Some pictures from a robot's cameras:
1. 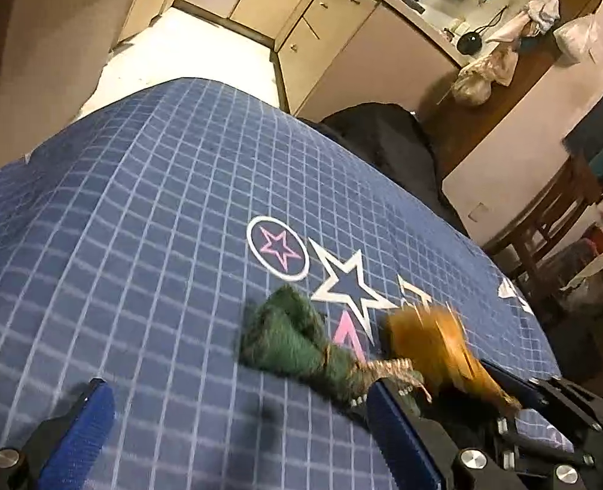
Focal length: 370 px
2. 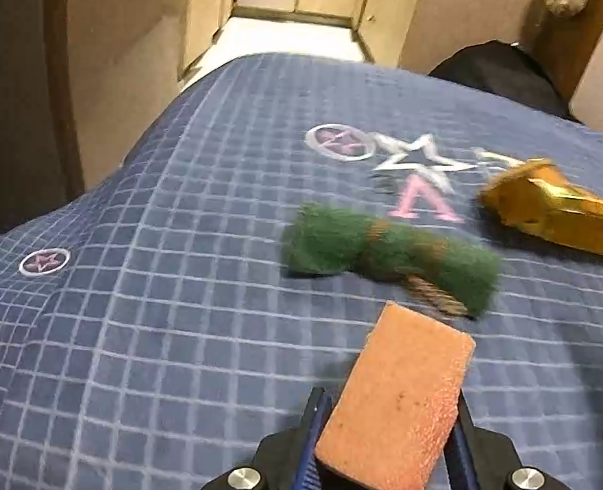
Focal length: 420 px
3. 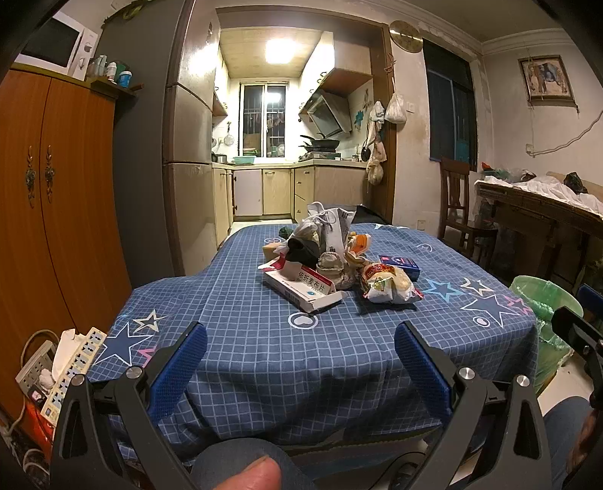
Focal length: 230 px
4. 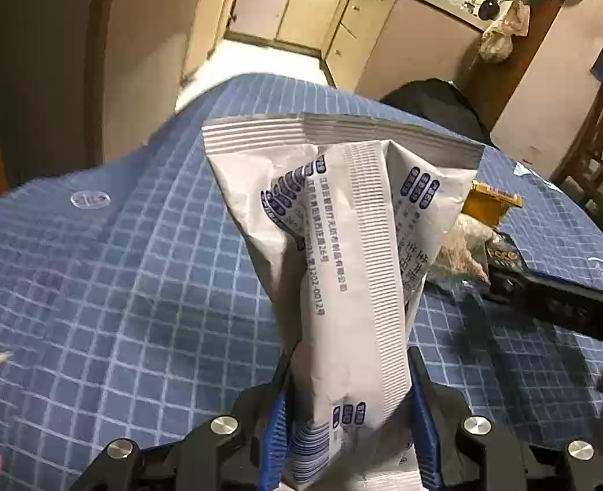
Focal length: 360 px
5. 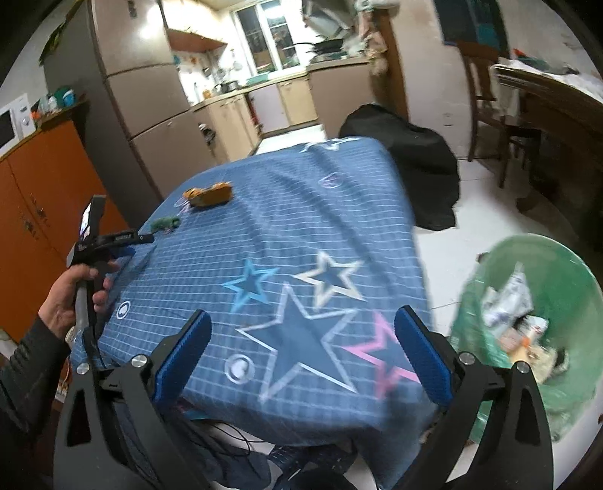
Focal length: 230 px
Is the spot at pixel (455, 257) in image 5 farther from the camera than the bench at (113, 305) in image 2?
Yes

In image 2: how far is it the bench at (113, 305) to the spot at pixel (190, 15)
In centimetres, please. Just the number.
161.6

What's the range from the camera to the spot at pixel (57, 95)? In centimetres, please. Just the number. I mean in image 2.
60.0

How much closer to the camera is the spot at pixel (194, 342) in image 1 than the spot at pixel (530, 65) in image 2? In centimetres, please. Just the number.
109.8

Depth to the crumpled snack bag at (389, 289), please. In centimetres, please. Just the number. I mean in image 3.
29.1

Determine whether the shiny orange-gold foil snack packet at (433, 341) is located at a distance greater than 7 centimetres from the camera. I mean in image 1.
Yes

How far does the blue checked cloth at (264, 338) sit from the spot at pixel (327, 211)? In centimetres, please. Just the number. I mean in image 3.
23.4

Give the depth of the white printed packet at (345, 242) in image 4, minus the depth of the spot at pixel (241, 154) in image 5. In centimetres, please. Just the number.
-198.5

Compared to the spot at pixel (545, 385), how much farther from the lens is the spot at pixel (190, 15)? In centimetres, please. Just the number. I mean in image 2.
128.9

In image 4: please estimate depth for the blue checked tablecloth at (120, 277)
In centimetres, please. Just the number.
17.3

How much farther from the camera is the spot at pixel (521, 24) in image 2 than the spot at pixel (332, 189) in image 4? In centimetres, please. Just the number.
122.5

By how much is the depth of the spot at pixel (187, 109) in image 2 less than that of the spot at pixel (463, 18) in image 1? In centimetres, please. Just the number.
125.7

